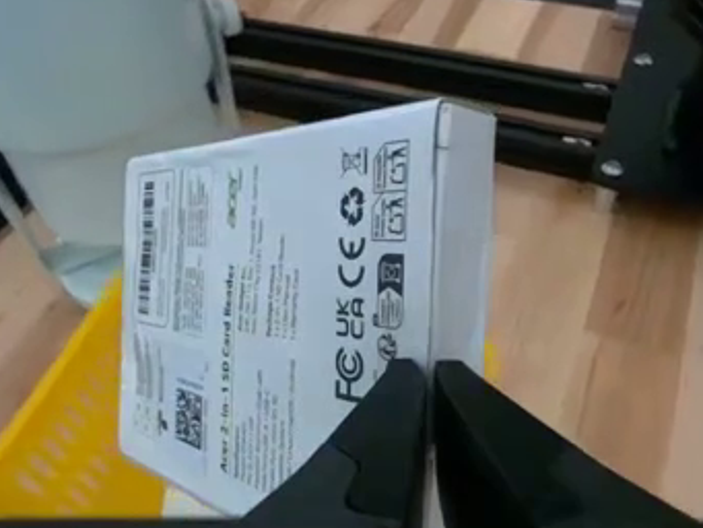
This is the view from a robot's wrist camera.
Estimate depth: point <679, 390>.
28.0 cm.
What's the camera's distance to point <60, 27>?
22.8 cm.
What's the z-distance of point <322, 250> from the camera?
12.4 cm.
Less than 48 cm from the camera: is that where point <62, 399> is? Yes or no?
Yes.
